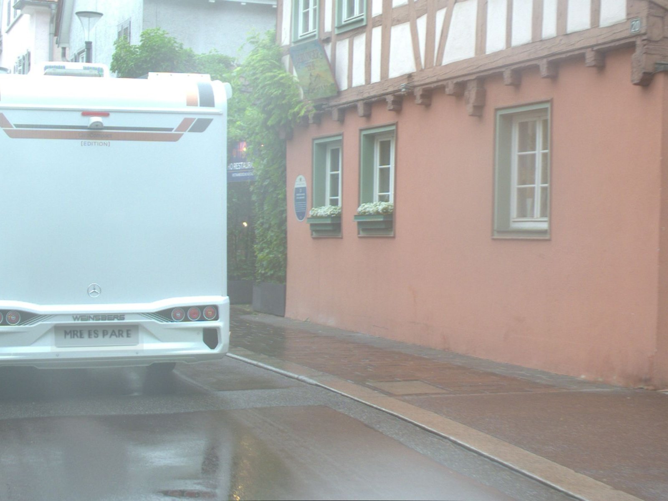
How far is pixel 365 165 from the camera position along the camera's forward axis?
1788cm

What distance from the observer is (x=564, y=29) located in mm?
13336

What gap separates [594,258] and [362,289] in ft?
17.9

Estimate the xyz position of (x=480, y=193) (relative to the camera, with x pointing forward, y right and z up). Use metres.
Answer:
(15.15, 1.55, 0.61)

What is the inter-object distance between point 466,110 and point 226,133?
15.1ft

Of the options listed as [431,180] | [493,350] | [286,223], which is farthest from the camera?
[286,223]

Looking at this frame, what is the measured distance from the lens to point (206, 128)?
11526 mm

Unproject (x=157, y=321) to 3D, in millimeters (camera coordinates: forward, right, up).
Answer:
(11262, -1393, -552)

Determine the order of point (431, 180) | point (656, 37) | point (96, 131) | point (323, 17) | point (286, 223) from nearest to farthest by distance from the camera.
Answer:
point (96, 131), point (656, 37), point (431, 180), point (323, 17), point (286, 223)

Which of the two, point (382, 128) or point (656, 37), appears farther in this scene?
point (382, 128)

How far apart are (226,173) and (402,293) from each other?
572 centimetres

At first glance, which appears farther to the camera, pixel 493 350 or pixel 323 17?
pixel 323 17

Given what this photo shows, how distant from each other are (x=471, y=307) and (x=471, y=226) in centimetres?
86

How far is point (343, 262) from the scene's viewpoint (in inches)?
734

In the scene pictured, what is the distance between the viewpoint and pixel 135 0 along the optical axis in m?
28.9

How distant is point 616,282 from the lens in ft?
41.9

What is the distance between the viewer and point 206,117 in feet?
37.6

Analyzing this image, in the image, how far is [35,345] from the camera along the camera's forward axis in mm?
10943

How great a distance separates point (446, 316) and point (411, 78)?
2.77 m

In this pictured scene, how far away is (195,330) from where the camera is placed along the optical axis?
11.4 m

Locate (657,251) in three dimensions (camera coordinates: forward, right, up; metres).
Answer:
(12.19, 2.76, -0.01)

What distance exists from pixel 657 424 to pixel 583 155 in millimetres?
3639
